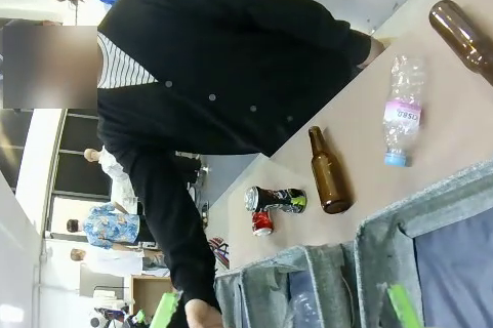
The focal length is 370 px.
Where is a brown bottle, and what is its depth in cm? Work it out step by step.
Pixel: (330, 182)
Endpoints: (314, 173), (338, 166)
Span in the image = √((338 − 314)² + (173 − 166)²) = 25 px
Physical span ≈ 4.9 cm
Depth = focal length × physical span ÷ span in the image = 370 × 4.9 ÷ 25 = 72.5 cm
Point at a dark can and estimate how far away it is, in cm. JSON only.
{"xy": [269, 198], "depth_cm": 83.8}
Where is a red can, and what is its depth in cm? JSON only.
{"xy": [261, 223], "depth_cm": 96.7}
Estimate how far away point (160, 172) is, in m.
0.865
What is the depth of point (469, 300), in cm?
41.8
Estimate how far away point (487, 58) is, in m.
0.381
